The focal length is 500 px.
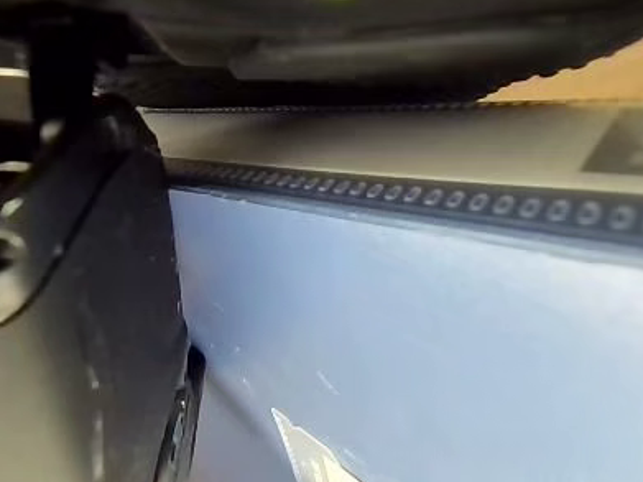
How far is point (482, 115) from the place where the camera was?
63 mm

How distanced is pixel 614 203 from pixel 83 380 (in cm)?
5.9

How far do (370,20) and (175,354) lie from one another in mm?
61

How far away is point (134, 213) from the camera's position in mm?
63

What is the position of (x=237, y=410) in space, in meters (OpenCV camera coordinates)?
(-0.018, 0.037, 0.106)

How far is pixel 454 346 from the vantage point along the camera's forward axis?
5.9cm

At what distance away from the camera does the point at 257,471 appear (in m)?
0.115

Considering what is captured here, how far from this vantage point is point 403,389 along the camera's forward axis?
0.068m

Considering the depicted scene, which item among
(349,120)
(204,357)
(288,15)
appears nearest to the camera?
(288,15)

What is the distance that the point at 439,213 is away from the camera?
0.053m

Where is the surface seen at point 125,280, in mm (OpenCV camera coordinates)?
(-26, 5, 63)

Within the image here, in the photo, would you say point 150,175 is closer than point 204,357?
Yes

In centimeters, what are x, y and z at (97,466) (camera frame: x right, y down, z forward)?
(-3.2, 3.2, 6.7)

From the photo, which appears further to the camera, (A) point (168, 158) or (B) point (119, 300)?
(A) point (168, 158)

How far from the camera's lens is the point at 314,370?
79 mm

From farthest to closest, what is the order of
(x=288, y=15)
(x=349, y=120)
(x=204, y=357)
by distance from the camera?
(x=204, y=357) > (x=349, y=120) > (x=288, y=15)

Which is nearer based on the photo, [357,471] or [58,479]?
[58,479]

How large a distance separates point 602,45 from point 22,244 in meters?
0.063

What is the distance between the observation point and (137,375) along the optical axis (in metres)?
0.070

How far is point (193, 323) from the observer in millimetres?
97

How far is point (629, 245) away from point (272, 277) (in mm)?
44

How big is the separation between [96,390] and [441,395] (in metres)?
0.044

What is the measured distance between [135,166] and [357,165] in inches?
1.12
